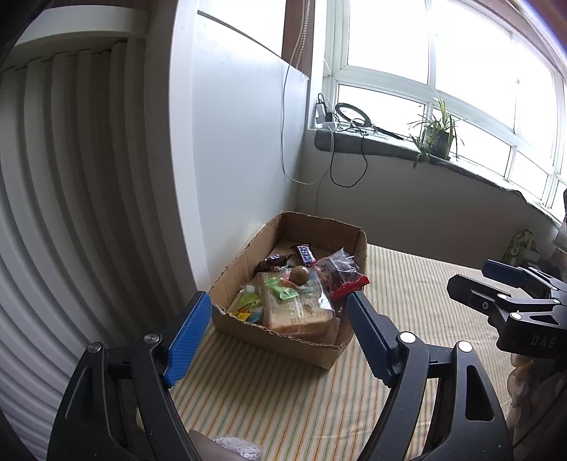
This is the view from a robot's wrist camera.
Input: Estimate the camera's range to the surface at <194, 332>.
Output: 85 millimetres
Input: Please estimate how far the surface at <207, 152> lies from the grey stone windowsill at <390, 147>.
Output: 670 millimetres
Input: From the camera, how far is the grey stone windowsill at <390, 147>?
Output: 662 millimetres
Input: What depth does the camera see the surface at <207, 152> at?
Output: 252 millimetres
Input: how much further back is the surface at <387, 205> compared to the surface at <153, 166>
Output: 563 millimetres
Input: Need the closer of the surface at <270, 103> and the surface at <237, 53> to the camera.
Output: the surface at <237, 53>
